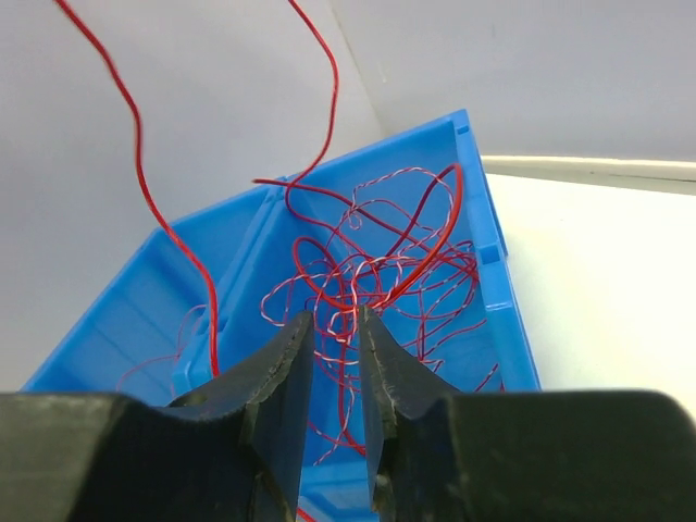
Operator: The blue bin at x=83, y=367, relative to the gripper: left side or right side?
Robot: Left.
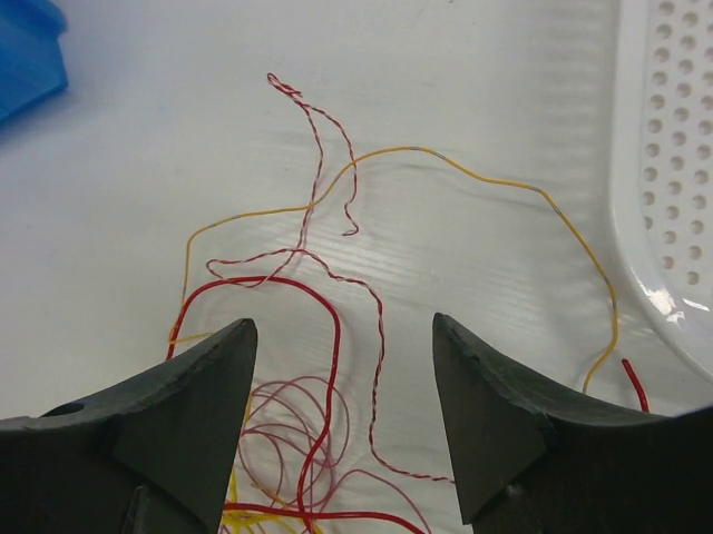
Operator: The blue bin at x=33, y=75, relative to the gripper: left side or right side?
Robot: Left.
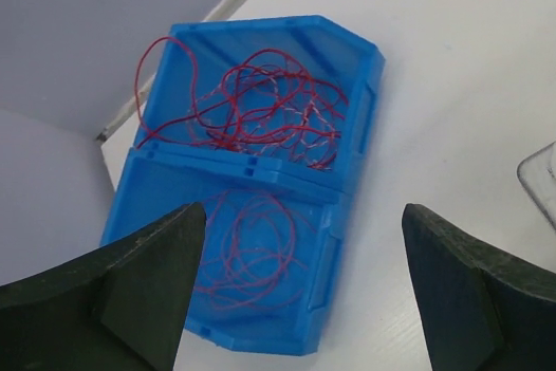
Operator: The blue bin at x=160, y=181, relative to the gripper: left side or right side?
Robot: Left.
